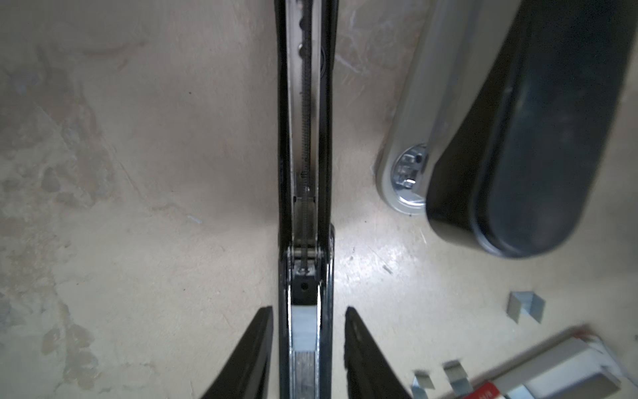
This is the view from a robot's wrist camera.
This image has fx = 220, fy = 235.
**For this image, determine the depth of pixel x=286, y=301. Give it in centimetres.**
10.5 cm or so.

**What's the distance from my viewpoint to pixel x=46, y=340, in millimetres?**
The depth is 165 mm.

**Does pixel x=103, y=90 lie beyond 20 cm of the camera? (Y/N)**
N

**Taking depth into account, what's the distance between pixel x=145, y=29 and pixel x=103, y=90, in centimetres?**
Straight line: 3.9 cm.

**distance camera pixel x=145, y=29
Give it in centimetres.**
The depth is 11.0 cm.

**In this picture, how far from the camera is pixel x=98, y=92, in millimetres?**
119 mm or so.

